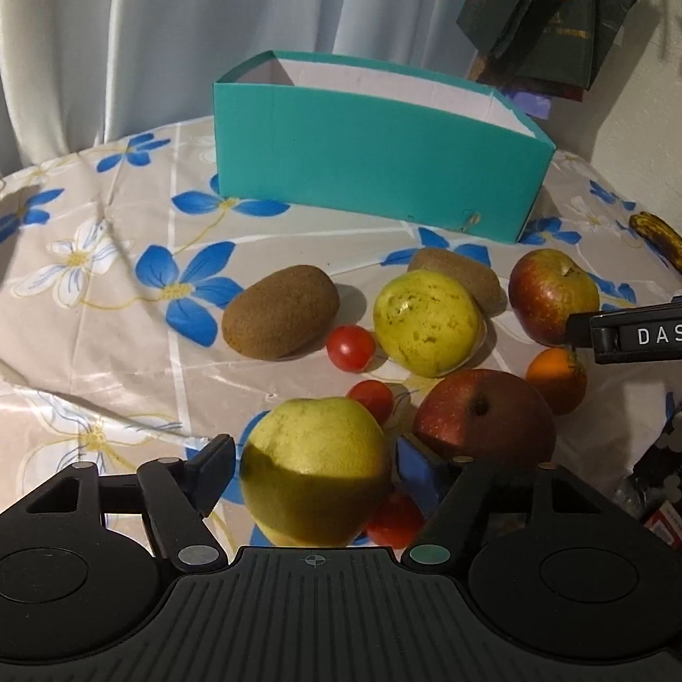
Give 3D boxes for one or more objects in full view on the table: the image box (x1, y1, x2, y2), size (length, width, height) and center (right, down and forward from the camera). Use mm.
1. brown kiwi: [221, 265, 339, 360], [64, 38, 37], [-33, -10, 218] mm
2. red cherry tomato: [326, 325, 376, 373], [24, 22, 21], [5, 7, 221] mm

